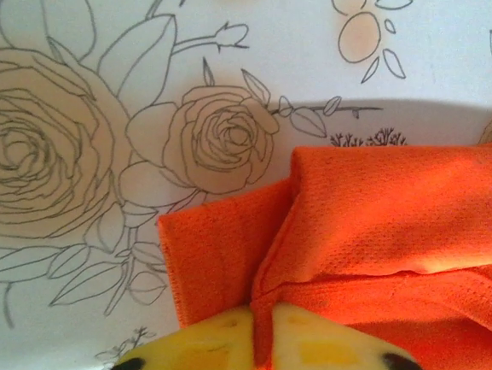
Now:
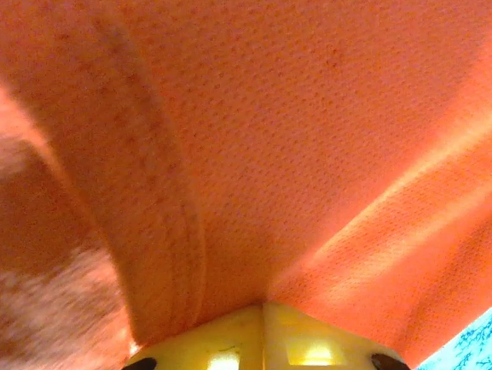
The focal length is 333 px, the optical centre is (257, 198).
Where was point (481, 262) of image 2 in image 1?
out of view
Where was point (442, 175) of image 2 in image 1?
out of view
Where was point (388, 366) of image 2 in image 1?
on the gripper
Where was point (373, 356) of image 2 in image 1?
on the gripper
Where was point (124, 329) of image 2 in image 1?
out of view
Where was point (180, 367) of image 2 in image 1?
on the gripper
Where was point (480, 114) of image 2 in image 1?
out of view
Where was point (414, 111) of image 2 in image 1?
out of view
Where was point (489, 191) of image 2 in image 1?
out of view
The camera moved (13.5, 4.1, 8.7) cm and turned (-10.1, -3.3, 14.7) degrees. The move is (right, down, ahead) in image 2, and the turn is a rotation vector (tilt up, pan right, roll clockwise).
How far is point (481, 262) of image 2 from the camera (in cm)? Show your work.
Same point in image 1: out of view, so can't triangulate
Depth ≈ 11.5 cm
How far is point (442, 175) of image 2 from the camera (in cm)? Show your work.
Same point in image 1: out of view, so can't triangulate
Depth ≈ 9.6 cm
